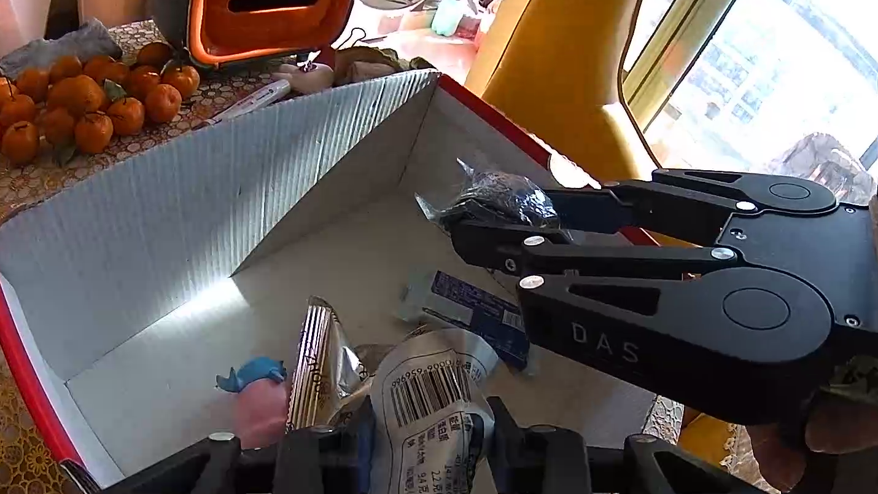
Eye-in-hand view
Prompt: Answer right or left: where is the barcode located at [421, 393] relative to the cardboard box located at [178, 266] in the photo?
Response: right

Prompt: Determine whether the barcode is down or up from the cardboard box located at [178, 266] in the image.
Response: down

Prompt: Is the barcode at a larger or smaller distance from the camera than the cardboard box located at [178, 266]? Say farther or closer.
Response: closer

